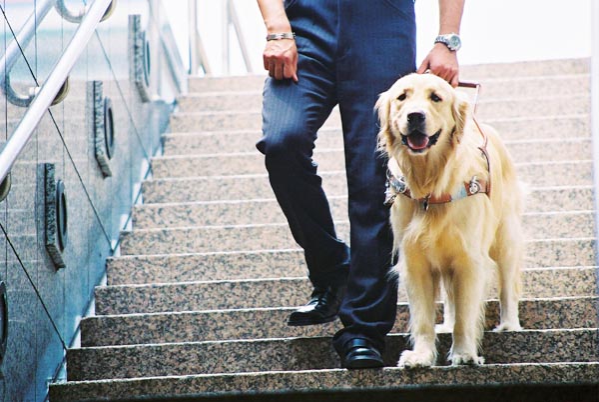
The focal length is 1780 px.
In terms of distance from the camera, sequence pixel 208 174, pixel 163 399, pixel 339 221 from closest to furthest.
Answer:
pixel 163 399 < pixel 339 221 < pixel 208 174

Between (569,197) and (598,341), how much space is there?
2.82 metres

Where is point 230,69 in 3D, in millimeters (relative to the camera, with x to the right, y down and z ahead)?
(-574, -1086, 14713)

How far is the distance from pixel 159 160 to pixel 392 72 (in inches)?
176

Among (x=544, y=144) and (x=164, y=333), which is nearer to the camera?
(x=164, y=333)

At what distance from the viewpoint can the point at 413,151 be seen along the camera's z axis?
5630 mm

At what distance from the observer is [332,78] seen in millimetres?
5917

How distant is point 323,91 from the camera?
19.3ft

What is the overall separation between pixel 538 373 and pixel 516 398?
0.11 m

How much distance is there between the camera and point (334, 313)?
629cm

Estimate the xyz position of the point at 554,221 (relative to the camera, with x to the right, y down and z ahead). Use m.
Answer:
(1.18, 0.09, 8.24)

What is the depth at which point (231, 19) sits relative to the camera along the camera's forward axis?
14967 mm

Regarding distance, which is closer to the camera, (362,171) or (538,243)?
(362,171)

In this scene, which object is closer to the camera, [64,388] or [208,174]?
[64,388]

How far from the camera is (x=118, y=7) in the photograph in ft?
31.7

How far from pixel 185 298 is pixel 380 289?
1795mm

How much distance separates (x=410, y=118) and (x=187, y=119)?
19.2ft

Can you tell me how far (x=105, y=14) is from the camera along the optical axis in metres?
7.76

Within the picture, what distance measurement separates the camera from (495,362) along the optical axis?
6.02 meters

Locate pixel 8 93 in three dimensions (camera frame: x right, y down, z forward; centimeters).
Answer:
(-93, -34, 571)

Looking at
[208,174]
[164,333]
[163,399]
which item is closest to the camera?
[163,399]

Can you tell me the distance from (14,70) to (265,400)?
1.42 m

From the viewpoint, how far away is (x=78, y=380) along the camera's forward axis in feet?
20.8
